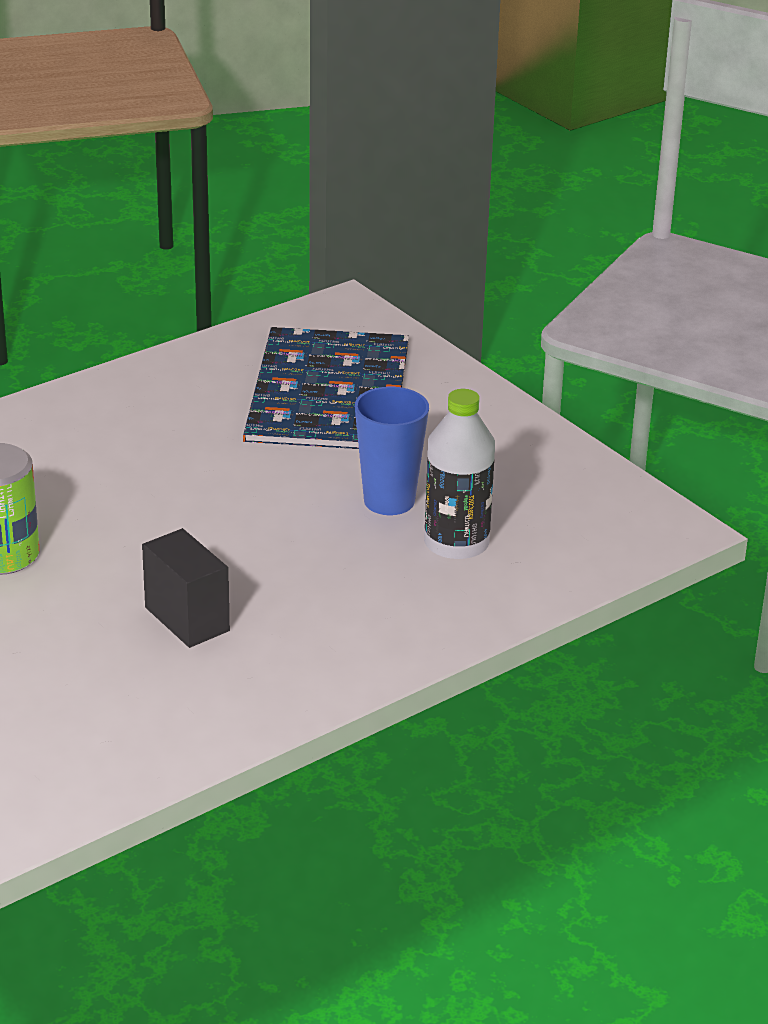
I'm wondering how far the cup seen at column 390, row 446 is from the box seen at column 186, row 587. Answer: approx 0.29 m
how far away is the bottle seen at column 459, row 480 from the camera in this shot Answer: 2.11 m, roughly.
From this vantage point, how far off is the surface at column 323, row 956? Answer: Looks like 2.80 m.
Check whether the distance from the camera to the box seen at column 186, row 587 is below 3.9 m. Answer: Yep
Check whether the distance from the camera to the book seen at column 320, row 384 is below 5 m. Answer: Yep
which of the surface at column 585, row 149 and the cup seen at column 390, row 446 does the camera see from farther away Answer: That would be the surface at column 585, row 149.
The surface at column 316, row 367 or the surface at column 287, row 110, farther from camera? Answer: The surface at column 287, row 110, it's more distant.
